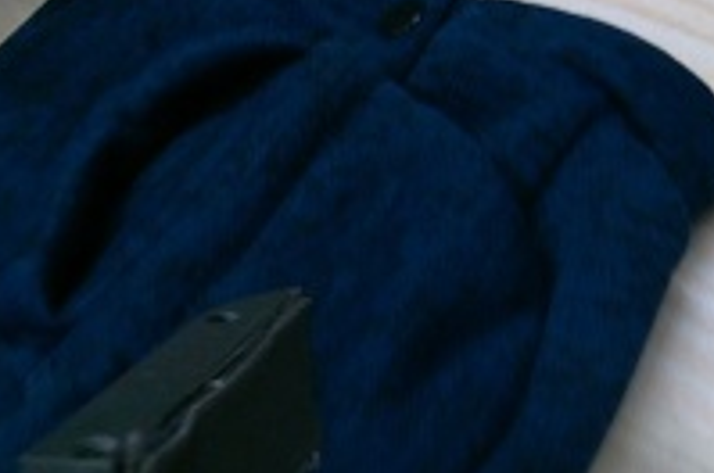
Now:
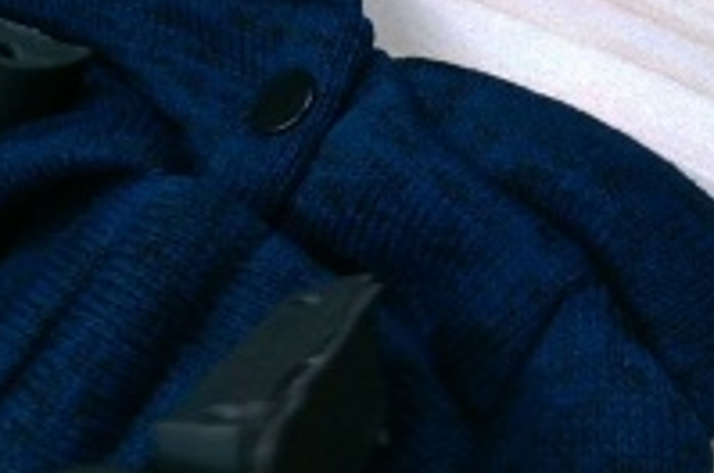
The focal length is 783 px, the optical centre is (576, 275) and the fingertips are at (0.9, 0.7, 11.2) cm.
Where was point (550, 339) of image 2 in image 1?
[584, 141]
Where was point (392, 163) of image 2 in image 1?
[480, 43]
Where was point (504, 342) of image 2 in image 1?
[551, 139]
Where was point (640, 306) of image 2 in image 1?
[643, 122]
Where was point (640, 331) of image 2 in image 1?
[644, 136]
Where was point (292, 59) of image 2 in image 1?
out of view
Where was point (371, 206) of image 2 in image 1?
[464, 71]
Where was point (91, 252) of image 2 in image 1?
[267, 102]
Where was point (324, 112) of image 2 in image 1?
[429, 23]
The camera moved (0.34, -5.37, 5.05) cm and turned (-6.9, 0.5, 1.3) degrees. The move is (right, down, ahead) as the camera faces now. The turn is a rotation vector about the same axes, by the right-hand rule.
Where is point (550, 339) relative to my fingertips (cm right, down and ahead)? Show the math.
Match in image 1: (584, 141)
Lens distortion: small
Corrected for the turn = (584, 141) rotated by (6.9, -0.5, -1.3) degrees = (573, 41)
Disparity in y = 41 - 339 = -298 px
Pixels from centre = 41 - 275 = -234 px
Depth = (focal length * move down - pixels from centre * move ahead) / disparity = (783 * (-5.37) - (-234) * 5.05) / (-298) = (-4204.71 - (-1181.7)) / (-298) = -3023.01 / (-298) = 10.1 cm
Right of the camera = (x - centre x) * depth / focal length = (550 - 576) * 10.1 / 783 = -0.3 cm
Down from the camera = (y - centre y) * depth / focal length = (339 - 275) * 10.1 / 783 = 0.8 cm
From the fingertips = (right, down, depth) - fingertips = (-0.3, 0.8, 10.1) - (0.9, 0.7, 11.2) = (-1.2, 0.1, -1.1) cm
If I closed now, would that point be between the fingertips? yes
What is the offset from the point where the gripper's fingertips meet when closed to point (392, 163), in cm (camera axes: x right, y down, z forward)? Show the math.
Match in image 1: (480, 43)
Lens distortion: small
Corrected for the turn = (480, 43) rotated by (6.9, -0.5, -1.3) degrees = (462, -62)
Disparity in y = -62 - 163 = -225 px
Pixels from centre = -62 - 275 = -337 px
Depth = (focal length * move down - pixels from centre * move ahead) / disparity = (783 * (-5.37) - (-337) * 5.05) / (-225) = (-4204.71 - (-1701.85)) / (-225) = -2502.86 / (-225) = 11.1 cm
Right of the camera = (x - centre x) * depth / focal length = (392 - 576) * 11.1 / 783 = -2.6 cm
Down from the camera = (y - centre y) * depth / focal length = (163 - 275) * 11.1 / 783 = -1.6 cm
From the fingertips = (right, down, depth) - fingertips = (-2.6, -1.6, 11.1) - (0.9, 0.7, 11.2) = (-3.5, -2.3, -0.1) cm
If I closed now, would that point be between the fingertips? no
